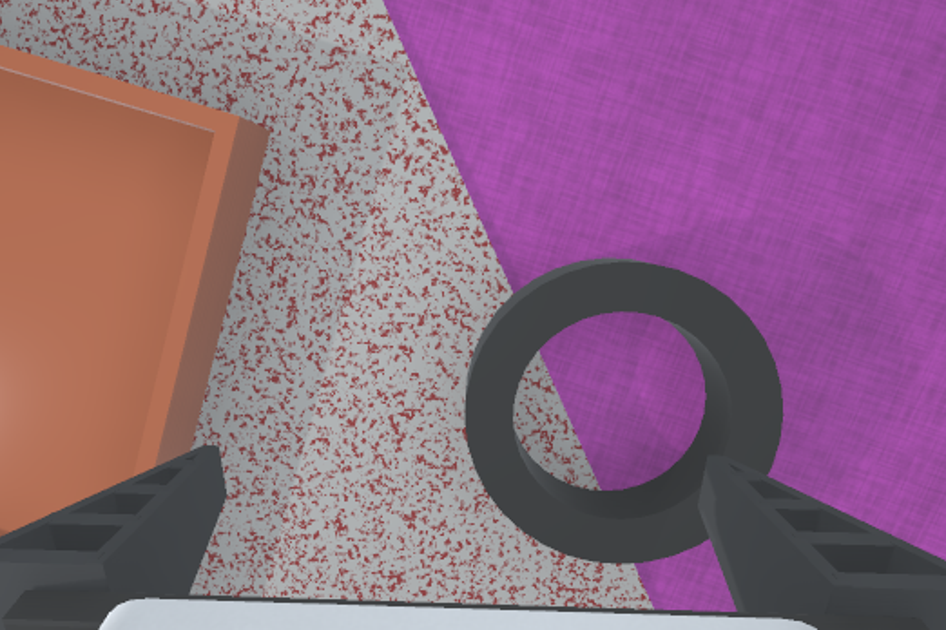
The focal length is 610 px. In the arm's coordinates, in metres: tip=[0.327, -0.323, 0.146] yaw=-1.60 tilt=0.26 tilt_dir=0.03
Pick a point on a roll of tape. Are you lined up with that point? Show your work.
Roll of tape: pixel (673, 493)
Going straight down, the gripper lands at: (464, 361)
Gap right in the image ≈ 0.077 m
Gap up in the image ≈ -0.046 m
Image right, in the arm's axes = (cos(yaw), sin(yaw)) = (cos(-1.60), sin(-1.60)) = (-0.029, -1.000)
Image up, in the arm's axes = (-sin(yaw), cos(yaw)) = (1.000, -0.029)
Move = gap right × image right + gap up × image up = 0.077 × (-0.029, -1.000) + (-0.046) × (1.000, -0.029) = (-0.048, -0.076) m
Goal = tip + move = (0.327, -0.323) + (-0.048, -0.076) = (0.279, -0.399) m
Distance to move = √((-0.048)² + (-0.076)²) = 0.090 m
Lined up (within 0.02 m)? 0.090 ≥ 0.02, so no
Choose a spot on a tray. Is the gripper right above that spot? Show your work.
Tray: pixel (20, 292)
Going straight down, the gripper lands at: (464, 361)
Gap right in the image ≈ -0.180 m
Gap up in the image ≈ 0.027 m
Image right, in the arm's axes = (cos(yaw), sin(yaw)) = (cos(-1.60), sin(-1.60)) = (-0.029, -1.000)
Image up, in the arm's axes = (-sin(yaw), cos(yaw)) = (1.000, -0.029)
Move = gap right × image right + gap up × image up = -0.180 × (-0.029, -1.000) + 0.027 × (1.000, -0.029) = (0.032, 0.179) m
Goal = tip + move = (0.327, -0.323) + (0.032, 0.179) = (0.359, -0.144) m
Distance to move = √(0.032² + 0.179²) = 0.182 m
Lined up (within 0.02 m)? 0.182 ≥ 0.02, so no
